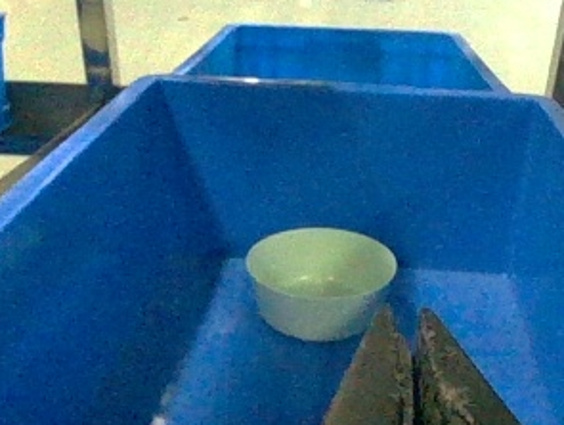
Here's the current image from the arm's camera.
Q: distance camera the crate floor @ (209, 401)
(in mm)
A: That's 537 mm.
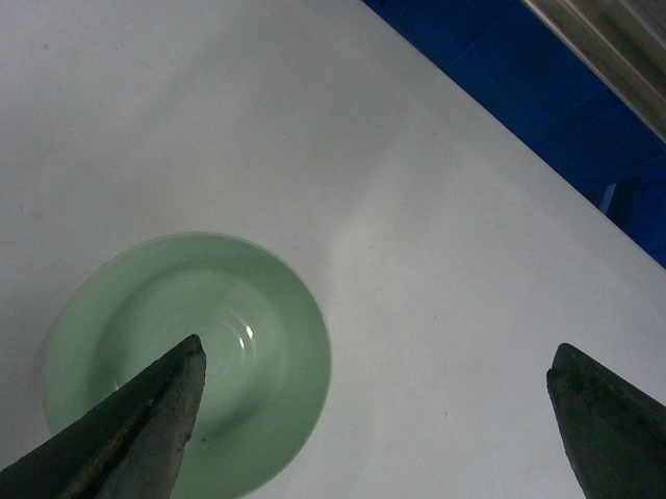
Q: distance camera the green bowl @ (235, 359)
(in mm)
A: That's 226 mm.
